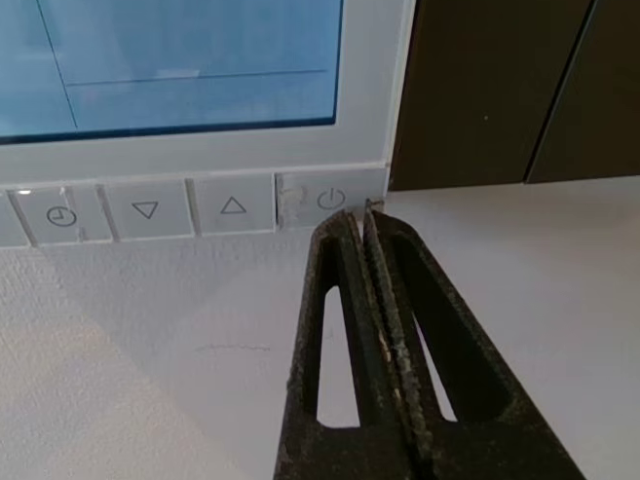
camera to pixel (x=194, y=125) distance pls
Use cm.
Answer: ~10.1 cm
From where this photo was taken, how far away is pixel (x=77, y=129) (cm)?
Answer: ~9.8 cm
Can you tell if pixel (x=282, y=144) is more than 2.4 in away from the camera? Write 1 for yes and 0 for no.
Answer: 1
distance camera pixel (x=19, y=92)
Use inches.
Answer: ~3.6 in
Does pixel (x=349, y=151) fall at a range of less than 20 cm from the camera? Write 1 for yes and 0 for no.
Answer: 1
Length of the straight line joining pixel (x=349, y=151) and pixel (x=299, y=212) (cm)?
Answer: ~1.5 cm
